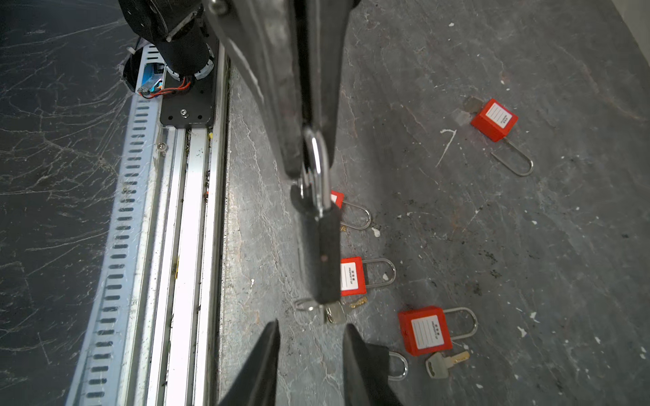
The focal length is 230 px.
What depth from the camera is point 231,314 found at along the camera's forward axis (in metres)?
0.263

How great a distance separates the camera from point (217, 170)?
30.9 centimetres

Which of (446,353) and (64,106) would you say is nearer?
(446,353)

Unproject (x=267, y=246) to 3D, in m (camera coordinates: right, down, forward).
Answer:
(-0.054, 0.051, 0.284)

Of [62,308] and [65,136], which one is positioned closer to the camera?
[62,308]

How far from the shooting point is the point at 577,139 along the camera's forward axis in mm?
344

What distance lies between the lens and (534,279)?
28.6 cm

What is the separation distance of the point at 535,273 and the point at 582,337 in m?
0.077

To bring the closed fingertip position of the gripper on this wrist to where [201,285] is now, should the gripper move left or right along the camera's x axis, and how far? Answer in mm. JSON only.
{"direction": "left", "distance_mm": 130}

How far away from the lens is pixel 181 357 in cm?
24.9

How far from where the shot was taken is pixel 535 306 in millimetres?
277

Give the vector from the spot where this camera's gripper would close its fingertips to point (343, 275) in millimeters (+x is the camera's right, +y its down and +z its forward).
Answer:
(37, 27, 164)

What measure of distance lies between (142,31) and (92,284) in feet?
0.885

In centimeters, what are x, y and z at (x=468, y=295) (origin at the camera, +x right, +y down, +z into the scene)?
(19.2, 10.6, 27.8)

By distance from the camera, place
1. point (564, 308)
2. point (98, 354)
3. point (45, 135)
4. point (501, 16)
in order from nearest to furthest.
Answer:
1. point (98, 354)
2. point (564, 308)
3. point (45, 135)
4. point (501, 16)

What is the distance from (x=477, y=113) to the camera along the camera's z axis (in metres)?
0.349

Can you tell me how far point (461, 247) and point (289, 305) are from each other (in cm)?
22.8

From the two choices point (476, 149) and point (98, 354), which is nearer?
point (98, 354)

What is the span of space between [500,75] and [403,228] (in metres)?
0.305

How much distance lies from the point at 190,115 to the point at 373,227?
28.8 cm

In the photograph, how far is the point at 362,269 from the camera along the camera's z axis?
26.1cm

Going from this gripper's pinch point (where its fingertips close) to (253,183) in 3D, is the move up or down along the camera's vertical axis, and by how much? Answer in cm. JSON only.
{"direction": "up", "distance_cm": 7.5}

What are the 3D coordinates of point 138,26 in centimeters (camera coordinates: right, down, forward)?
(-18.3, -17.6, 24.2)

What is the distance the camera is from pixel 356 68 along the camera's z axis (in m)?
0.364

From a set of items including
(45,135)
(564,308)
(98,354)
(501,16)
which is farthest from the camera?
(501,16)

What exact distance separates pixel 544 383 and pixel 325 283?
0.358m

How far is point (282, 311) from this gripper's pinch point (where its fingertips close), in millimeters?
186
